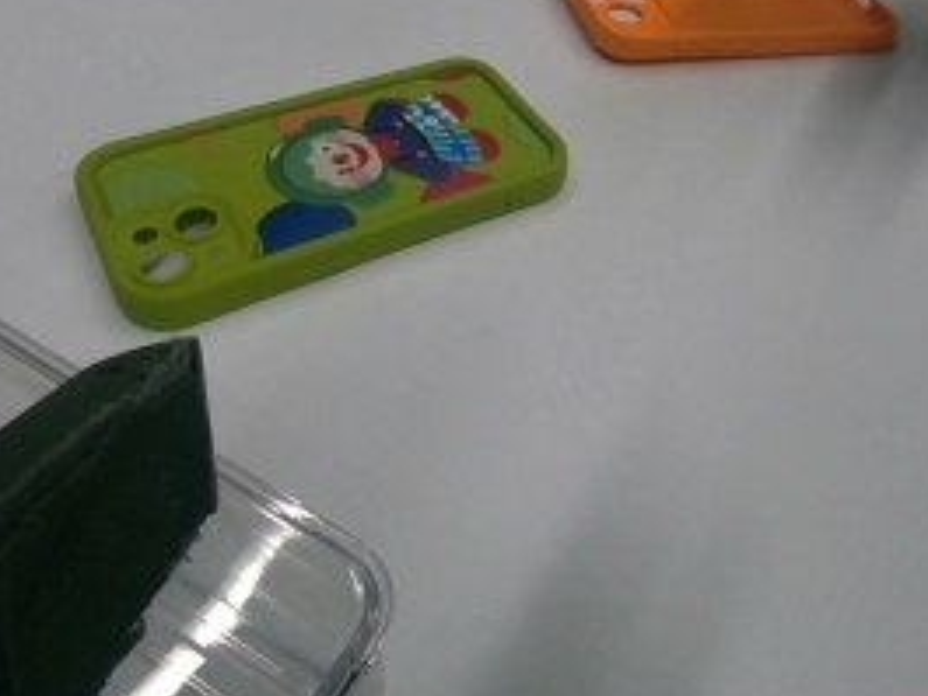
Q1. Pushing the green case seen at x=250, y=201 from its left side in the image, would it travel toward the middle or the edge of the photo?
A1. the middle

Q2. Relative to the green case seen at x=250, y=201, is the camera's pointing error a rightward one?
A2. yes

